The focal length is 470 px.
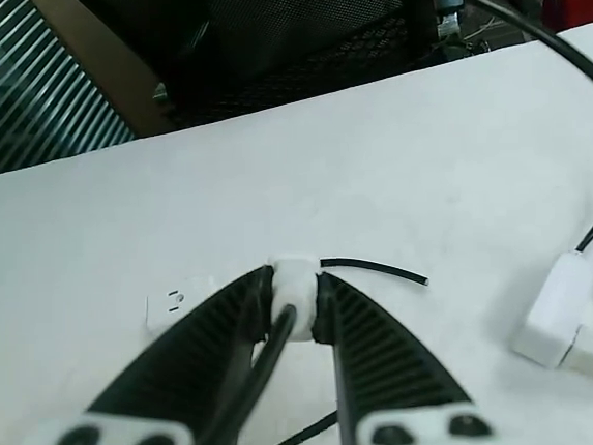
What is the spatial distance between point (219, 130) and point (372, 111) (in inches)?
6.00

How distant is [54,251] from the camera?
0.421 metres

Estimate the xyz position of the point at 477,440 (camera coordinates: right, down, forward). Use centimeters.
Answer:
(2.8, 3.4, 7.3)

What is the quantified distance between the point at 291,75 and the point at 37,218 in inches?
14.62

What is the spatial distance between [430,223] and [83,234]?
11.92 inches

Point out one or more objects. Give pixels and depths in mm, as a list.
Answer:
- white two-prong plug (294, 295): 125 mm

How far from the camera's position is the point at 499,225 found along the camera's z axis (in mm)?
281

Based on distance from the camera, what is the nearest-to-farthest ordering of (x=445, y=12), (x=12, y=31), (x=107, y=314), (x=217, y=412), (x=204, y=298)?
(x=217, y=412)
(x=204, y=298)
(x=107, y=314)
(x=445, y=12)
(x=12, y=31)

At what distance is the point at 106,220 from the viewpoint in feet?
1.398

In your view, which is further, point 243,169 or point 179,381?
point 243,169

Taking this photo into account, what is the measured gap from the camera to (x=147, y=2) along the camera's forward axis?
0.608 metres

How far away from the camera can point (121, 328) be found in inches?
13.22

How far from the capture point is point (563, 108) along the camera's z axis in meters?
0.323

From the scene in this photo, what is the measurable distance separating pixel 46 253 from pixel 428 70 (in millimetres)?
373

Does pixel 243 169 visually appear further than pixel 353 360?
Yes

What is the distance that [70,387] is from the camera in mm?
317

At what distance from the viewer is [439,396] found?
3.32 inches

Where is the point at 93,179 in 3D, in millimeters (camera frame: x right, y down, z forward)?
(-203, -43, 479)
